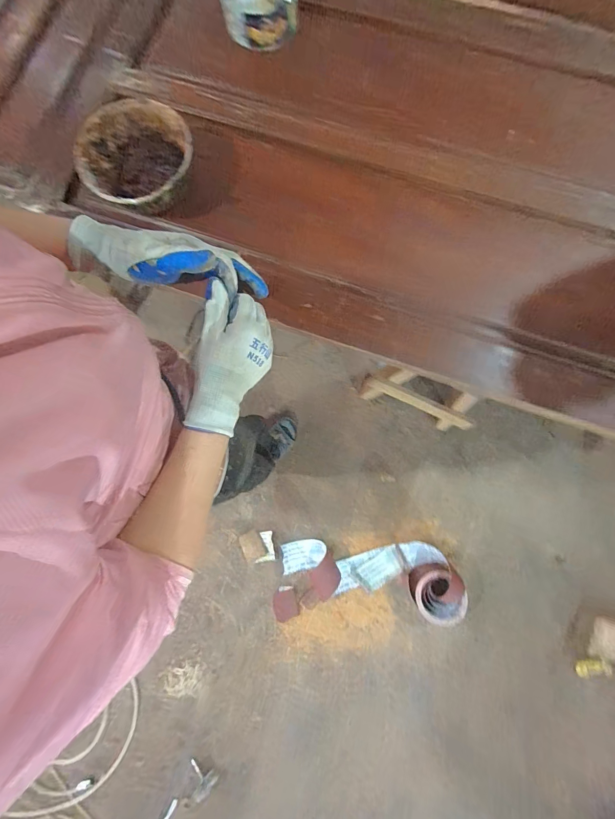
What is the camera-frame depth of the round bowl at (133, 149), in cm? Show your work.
Opposite edges: (72, 154), (193, 154)
Real size parallel to the image plane: about 23.7 cm
Size in the image = 193 - 72 = 121 px
Focal length: about 330 px
Distance from the camera = focal length * real size / size in the image = 330 * 23.7 / 121 = 64.6 cm
